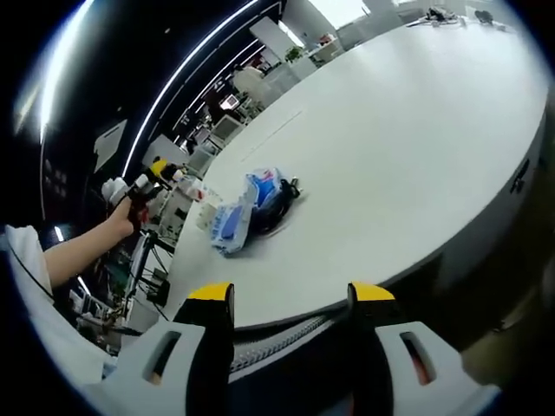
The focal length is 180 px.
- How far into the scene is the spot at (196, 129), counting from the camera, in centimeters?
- Roughly 333.8 cm.
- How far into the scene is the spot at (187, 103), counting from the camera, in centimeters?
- Roughly 479.8 cm.
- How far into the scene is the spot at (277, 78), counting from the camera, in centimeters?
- Roughly 148.5 cm.
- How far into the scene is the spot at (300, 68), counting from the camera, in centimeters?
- Roughly 398.2 cm.
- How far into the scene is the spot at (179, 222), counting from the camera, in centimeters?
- Roughly 442.4 cm.
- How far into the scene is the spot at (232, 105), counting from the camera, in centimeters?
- Roughly 316.7 cm.
